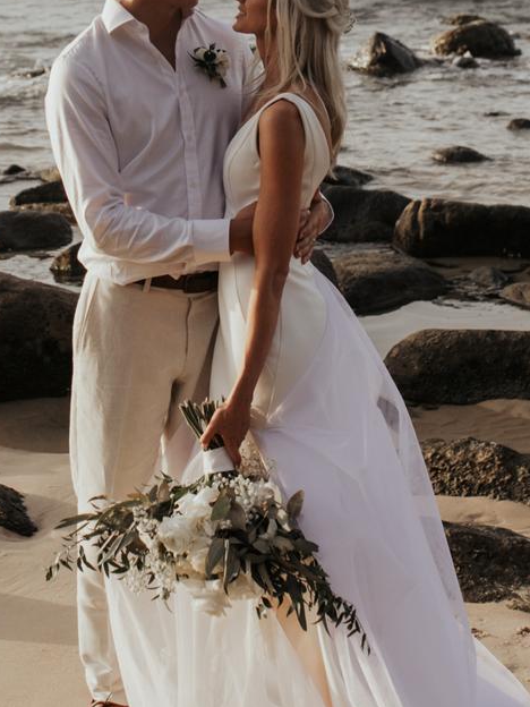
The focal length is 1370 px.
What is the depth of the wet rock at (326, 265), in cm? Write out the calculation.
Opposite edges: (312, 252), (339, 284)
Physical size ≈ 31.0 cm
Size in pixels = √((339 − 312)² + (284 − 252)²) = 42 px
Depth = focal length × physical size ÷ size in pixels = 1370 × 31.0 ÷ 42 = 1011.2 cm
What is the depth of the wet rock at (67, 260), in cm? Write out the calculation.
Opposite edges: (73, 243), (73, 283)
Physical size ≈ 34.9 cm
Size in pixels = 283 − 243 = 40 px
Depth = focal length × physical size ÷ size in pixels = 1370 × 34.9 ÷ 40 = 1195.3 cm
